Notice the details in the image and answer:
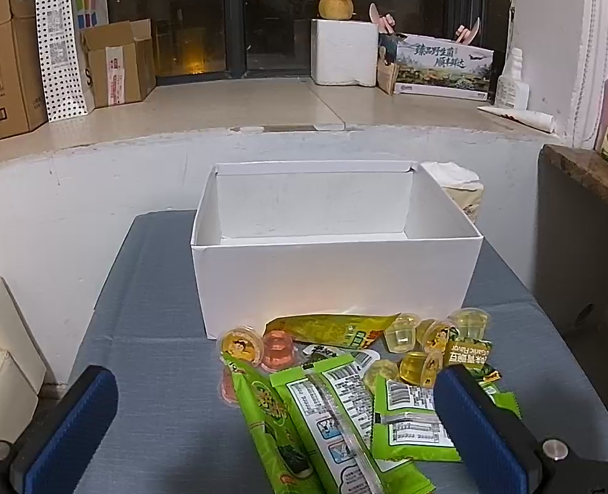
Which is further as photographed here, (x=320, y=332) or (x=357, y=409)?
(x=320, y=332)

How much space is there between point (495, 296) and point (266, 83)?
0.805 metres

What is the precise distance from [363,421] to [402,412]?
1.24 inches

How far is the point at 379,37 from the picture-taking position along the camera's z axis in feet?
2.948

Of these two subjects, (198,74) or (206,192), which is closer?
(206,192)

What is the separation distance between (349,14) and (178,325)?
89.6cm

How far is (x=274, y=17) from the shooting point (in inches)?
39.22

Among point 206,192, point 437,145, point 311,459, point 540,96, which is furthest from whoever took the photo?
point 540,96

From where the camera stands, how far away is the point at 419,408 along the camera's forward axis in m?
0.280

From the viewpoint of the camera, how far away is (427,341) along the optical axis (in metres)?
0.370

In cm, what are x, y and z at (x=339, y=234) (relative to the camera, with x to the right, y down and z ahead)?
(5.3, -1.8, 57.0)

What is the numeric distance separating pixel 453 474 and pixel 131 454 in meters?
0.279

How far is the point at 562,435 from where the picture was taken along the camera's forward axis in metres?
0.287

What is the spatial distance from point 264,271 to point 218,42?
935mm

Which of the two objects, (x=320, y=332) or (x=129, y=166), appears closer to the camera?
(x=320, y=332)

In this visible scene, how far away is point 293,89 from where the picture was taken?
896 millimetres

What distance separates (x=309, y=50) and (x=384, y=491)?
3.738 feet

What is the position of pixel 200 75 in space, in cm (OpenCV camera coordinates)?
(-30.4, -51.7, 104.1)

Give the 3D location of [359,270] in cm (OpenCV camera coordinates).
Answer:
(5.3, 2.2, 36.1)

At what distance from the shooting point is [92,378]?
0.091 m

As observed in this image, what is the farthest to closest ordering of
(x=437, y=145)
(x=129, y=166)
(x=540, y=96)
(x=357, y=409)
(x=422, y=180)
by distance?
(x=540, y=96) > (x=437, y=145) > (x=129, y=166) > (x=422, y=180) > (x=357, y=409)

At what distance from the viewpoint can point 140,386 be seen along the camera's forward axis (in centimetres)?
33.6

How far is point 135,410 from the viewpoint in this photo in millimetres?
312
